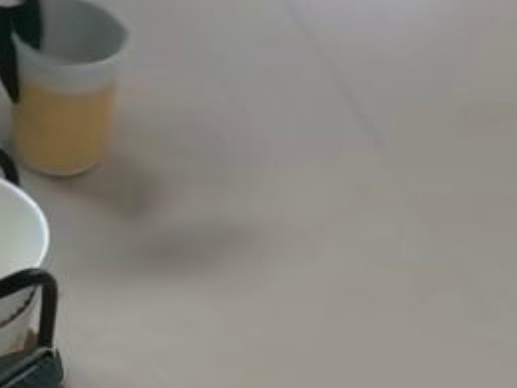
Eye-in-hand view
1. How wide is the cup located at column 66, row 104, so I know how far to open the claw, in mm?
51
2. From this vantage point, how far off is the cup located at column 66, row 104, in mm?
429
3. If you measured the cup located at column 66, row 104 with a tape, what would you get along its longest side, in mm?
101
